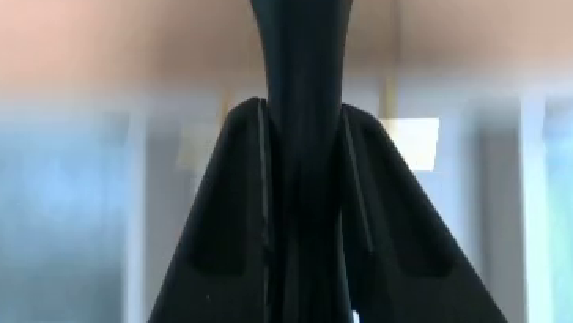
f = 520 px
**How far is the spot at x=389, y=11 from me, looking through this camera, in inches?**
Approximately 6.9 in.

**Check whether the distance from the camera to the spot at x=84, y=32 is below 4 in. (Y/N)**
N.

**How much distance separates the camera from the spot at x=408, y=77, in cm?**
That's 17.6 cm.

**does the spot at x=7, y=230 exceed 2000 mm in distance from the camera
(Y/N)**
N.

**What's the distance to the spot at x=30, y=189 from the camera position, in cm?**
Somewhere near 100.3 cm.

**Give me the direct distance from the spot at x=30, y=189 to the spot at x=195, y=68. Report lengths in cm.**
Looks like 94.9 cm.

